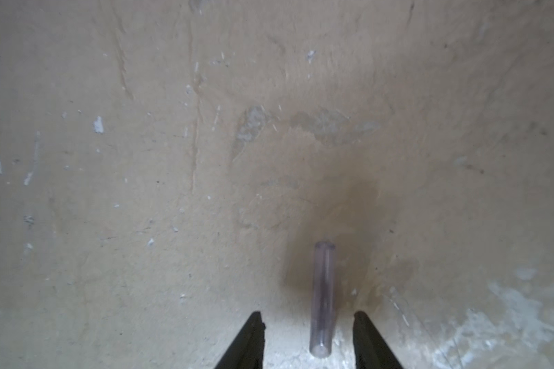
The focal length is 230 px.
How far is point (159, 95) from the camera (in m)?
0.121
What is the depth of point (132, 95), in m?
0.123
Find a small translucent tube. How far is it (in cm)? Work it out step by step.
Position in the image: (325, 248)
Opposite edges: (320, 357), (326, 241)
Size in the image = sqrt((326 - 320)^2 + (357 - 241)^2) = 116 px
True size: about 5.3 cm
Depth = focal length * true size / size in the image = 230 * 5.3 / 116 = 10.5 cm
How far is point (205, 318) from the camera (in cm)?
11.9
